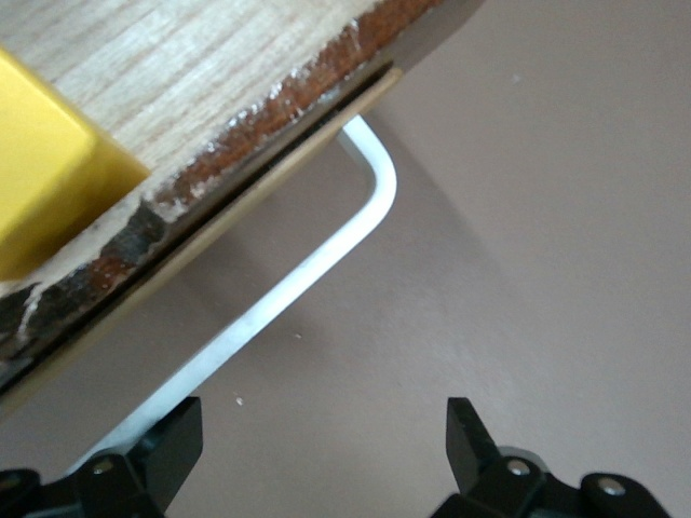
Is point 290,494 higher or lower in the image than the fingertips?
In the image, point 290,494 appears lower than the fingertips.
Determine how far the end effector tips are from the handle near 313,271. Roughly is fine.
Around 3 inches, I'd say.
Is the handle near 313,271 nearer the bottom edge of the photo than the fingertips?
No.
